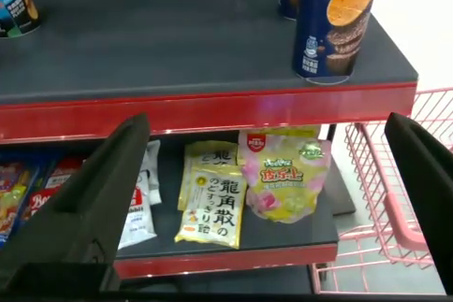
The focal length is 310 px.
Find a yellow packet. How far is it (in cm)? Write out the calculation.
Position in the image: (211, 222)
Edges: (207, 242), (216, 165)
Size in the image = sqrt((216 - 207)**2 + (242 - 165)**2) = 78 px
True size ~ 17.5 cm
Depth = focal length * true size / size in the image = 310 * 17.5 / 78 = 69.6 cm
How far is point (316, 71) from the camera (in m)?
0.298
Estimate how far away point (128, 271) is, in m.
0.630
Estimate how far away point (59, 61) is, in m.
0.354
